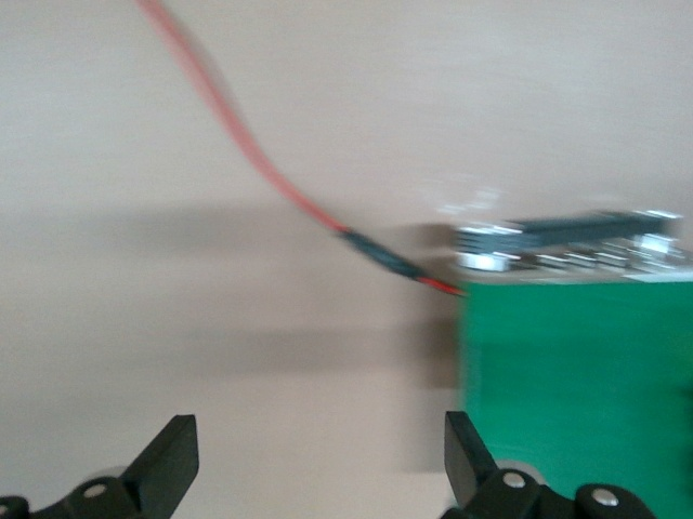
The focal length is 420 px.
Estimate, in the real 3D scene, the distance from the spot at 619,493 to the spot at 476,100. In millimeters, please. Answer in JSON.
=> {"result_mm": 212}
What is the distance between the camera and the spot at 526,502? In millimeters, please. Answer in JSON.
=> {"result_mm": 96}
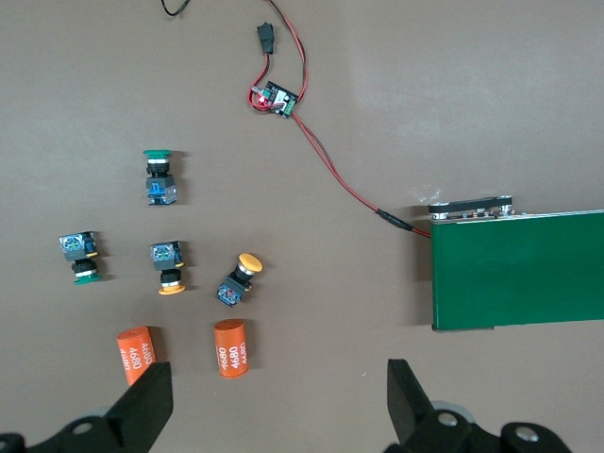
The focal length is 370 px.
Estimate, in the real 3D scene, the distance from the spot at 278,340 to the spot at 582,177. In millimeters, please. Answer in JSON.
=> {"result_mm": 519}
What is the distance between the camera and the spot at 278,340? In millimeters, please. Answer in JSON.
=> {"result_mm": 591}
